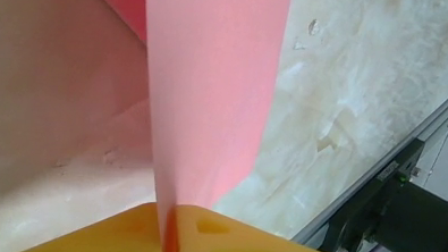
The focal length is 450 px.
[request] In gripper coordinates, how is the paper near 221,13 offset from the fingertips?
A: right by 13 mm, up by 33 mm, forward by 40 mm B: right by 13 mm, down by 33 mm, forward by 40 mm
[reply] A: right by 13 mm, up by 33 mm, forward by 40 mm
